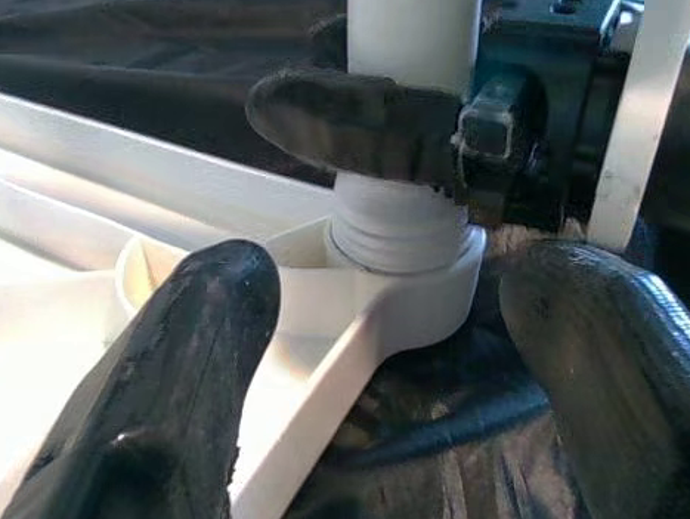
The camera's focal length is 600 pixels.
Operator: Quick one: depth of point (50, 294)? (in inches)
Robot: 7.3 inches
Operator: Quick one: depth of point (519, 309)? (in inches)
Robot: 3.8 inches
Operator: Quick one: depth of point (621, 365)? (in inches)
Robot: 2.7 inches
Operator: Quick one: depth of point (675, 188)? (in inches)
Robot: 5.2 inches
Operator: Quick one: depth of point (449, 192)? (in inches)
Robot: 6.1 inches
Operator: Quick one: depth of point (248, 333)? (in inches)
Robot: 3.4 inches
